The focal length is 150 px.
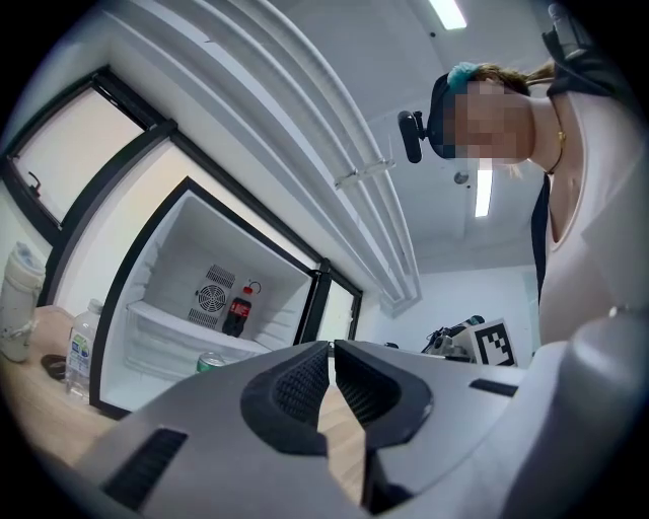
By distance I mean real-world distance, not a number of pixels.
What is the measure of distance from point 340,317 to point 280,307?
1397 millimetres

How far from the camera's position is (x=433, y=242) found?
9.159 ft

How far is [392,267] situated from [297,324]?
168.7 cm

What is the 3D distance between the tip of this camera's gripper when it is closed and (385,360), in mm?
46

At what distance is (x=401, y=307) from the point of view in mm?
2556

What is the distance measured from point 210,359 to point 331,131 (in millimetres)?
1109

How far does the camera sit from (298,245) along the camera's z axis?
4.447 feet

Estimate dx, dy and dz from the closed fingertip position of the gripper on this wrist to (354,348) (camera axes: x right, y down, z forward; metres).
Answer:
(0.010, 0.003, -0.020)

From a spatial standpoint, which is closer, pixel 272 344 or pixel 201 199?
pixel 201 199

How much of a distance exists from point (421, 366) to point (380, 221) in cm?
132.0

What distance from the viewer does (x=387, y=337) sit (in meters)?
2.30

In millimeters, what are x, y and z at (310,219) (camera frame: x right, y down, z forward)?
(-111, -305, 1095)

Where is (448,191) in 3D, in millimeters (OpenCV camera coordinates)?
(1854, -1058, 1825)

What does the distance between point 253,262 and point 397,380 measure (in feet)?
1.45

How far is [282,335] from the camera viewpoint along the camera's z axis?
15.51 inches

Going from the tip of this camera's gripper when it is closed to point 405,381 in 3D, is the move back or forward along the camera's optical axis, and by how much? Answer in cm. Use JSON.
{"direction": "back", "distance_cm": 5.9}

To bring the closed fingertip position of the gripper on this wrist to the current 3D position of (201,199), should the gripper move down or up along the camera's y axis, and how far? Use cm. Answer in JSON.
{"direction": "up", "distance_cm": 17.2}

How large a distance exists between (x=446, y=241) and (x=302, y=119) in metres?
3.28

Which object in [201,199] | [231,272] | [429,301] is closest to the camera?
[201,199]

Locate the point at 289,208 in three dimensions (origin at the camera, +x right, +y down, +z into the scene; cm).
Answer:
(-26.0, -37.6, 104.3)

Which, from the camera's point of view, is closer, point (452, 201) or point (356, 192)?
point (356, 192)

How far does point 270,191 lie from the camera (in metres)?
0.93

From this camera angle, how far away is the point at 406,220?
2.58 meters

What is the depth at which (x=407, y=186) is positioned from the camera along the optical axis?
6.552 ft

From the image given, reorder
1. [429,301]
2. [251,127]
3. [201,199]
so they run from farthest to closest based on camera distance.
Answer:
[429,301] > [251,127] > [201,199]

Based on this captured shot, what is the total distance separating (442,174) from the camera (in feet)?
5.46

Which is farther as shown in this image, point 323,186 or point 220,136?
point 323,186
